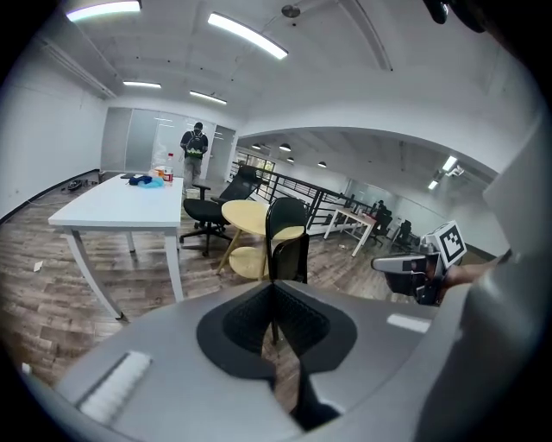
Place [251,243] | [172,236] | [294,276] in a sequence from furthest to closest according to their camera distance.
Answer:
[251,243], [294,276], [172,236]

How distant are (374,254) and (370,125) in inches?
114.14

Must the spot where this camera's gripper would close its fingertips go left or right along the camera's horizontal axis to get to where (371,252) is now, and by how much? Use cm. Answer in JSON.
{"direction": "right", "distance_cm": 251.4}

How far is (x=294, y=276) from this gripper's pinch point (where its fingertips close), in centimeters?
95.6

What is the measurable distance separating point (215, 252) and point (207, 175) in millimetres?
4704

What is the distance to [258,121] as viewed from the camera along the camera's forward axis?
13.137 ft

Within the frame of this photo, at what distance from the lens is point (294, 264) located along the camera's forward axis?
35.17 inches

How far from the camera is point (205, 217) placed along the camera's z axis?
1185 millimetres

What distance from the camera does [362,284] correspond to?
5.078ft

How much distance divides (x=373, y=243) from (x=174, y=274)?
16.299 feet

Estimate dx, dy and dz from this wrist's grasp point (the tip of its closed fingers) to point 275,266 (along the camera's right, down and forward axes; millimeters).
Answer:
(7, 197, 534)

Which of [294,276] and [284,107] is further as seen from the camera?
[284,107]

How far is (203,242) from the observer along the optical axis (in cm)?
152.3

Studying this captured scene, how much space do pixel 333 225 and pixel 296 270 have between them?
3059 millimetres

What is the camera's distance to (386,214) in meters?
3.223

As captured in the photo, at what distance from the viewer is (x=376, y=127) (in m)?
1.410

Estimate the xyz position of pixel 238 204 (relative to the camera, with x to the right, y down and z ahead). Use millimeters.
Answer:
(-264, -105, 985)

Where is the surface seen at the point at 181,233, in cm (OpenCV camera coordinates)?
(-120.7, 21.1, 151.7)

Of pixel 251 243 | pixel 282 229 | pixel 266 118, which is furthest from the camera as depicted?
pixel 266 118

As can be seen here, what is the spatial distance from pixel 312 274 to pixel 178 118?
6151 mm

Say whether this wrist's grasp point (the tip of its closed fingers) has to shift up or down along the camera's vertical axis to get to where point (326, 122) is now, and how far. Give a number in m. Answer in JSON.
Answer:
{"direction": "up", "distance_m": 1.906}

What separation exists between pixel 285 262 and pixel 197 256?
40.89 inches

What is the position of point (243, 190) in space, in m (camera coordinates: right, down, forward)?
(-0.357, -0.338, 1.567)

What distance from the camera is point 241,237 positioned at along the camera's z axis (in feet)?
6.206

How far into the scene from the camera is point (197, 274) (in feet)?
3.490

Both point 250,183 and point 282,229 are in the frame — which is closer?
point 282,229

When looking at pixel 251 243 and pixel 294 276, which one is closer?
pixel 294 276
